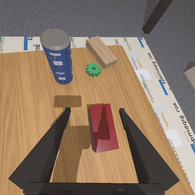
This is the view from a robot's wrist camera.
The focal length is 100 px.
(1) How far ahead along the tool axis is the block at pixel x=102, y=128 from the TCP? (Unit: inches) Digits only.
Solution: 1.0
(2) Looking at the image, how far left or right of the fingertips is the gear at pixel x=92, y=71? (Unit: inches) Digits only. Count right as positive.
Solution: -0.4
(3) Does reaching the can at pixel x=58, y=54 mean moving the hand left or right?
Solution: left
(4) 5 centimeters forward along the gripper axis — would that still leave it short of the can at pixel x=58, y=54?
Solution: Yep.
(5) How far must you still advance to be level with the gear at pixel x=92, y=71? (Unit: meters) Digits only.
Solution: 0.186
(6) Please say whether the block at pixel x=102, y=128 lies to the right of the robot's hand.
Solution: Yep.
